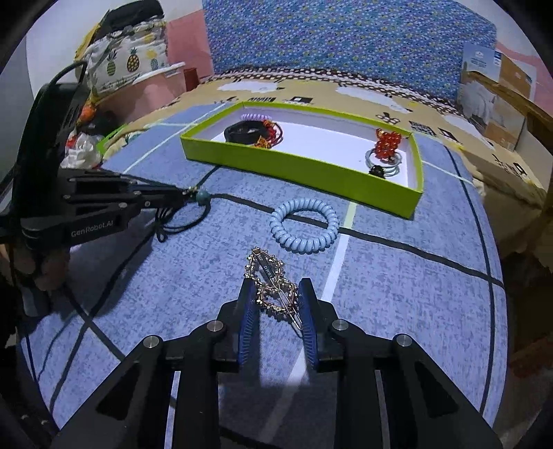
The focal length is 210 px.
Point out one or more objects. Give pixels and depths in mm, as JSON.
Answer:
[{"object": "gold hair clip", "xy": [273, 287], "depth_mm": 128}]

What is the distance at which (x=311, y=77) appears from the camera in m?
0.910

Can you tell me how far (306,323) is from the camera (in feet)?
0.288

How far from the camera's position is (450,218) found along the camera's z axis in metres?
0.165

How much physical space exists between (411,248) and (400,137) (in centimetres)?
15.5

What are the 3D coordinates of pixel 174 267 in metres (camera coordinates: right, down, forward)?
(-0.077, 0.027, 0.147)

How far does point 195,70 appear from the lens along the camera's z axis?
1054mm

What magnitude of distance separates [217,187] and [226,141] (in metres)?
0.098

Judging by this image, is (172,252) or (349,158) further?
(349,158)

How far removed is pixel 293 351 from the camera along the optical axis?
4.26 inches

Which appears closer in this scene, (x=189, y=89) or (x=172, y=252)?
(x=172, y=252)

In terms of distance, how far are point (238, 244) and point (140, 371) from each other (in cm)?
11.9

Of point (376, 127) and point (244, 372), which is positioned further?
point (376, 127)

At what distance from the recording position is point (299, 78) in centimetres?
89.0

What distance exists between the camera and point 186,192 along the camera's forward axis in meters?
0.190

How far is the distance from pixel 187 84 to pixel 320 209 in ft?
4.512

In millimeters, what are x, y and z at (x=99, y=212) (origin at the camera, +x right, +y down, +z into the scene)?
(-113, -13, 102)

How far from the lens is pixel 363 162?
227mm
